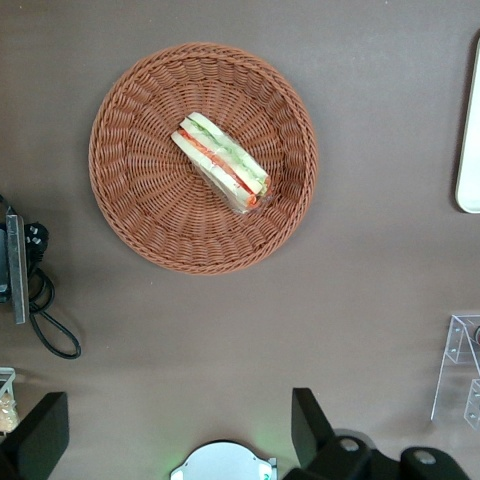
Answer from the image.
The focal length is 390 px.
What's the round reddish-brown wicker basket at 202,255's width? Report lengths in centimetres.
Approximately 29.1 centimetres
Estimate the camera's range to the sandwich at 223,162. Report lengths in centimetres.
Approximately 45.8 centimetres
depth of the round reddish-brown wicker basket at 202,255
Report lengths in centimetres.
Approximately 55.5 centimetres
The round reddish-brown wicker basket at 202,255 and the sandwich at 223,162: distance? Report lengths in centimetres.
Approximately 15.2 centimetres
